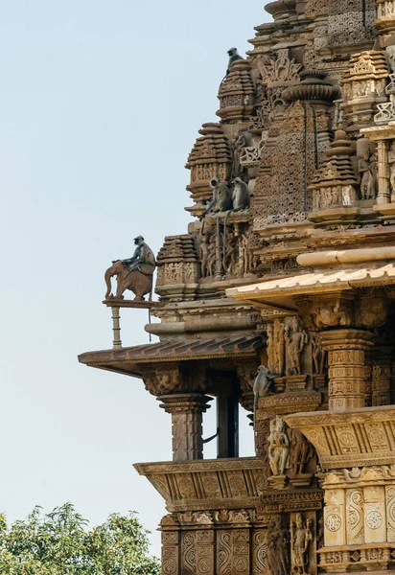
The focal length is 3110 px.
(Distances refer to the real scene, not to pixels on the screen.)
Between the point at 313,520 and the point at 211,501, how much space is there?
5841 mm

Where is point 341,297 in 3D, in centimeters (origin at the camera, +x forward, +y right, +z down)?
(4150, 192, 13)

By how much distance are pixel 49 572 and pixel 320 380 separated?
69.0 feet

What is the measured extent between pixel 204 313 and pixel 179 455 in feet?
7.76

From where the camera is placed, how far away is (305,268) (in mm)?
45281

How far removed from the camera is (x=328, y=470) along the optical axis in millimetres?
41406

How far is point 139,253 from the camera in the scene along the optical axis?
5231cm

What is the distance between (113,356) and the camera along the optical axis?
5100cm

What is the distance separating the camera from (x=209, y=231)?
5131cm

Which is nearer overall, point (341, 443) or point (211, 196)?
point (341, 443)

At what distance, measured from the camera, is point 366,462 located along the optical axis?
134ft

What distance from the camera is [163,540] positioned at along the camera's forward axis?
51.1 meters

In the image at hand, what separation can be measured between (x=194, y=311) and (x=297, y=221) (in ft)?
18.7

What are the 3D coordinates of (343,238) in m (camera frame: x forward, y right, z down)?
(42.75, 2.01, -0.68)

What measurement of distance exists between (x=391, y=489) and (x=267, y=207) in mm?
7222

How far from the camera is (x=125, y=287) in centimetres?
5181

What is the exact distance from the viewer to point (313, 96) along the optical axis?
46.6 metres

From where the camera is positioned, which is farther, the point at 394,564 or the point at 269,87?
the point at 269,87

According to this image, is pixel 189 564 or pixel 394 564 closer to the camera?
pixel 394 564

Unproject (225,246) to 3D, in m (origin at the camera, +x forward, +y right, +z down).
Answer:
(50.75, 0.46, -0.66)

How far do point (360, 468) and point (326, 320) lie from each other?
207 centimetres
